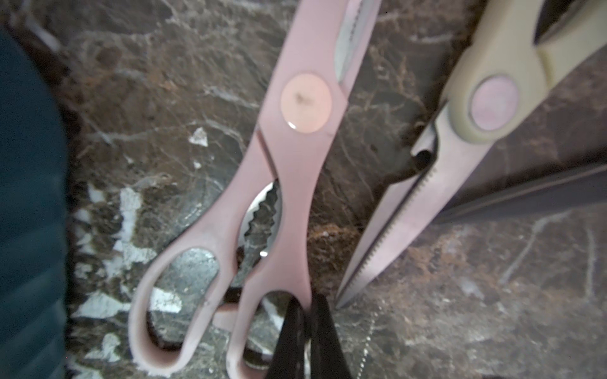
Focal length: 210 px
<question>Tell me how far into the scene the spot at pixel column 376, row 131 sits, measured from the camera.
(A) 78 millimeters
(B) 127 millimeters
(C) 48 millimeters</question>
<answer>A</answer>
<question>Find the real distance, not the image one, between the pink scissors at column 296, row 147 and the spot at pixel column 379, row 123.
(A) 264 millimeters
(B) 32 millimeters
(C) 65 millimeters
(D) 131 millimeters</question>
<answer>B</answer>
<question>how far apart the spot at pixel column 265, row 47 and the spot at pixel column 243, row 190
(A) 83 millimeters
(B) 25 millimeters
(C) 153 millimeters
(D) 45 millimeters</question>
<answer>D</answer>
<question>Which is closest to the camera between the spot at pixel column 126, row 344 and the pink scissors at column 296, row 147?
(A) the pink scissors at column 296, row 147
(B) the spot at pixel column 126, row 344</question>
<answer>A</answer>
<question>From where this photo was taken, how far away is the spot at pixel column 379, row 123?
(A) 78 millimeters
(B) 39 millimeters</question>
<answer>A</answer>
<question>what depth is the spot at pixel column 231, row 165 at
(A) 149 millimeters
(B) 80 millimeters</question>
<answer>B</answer>
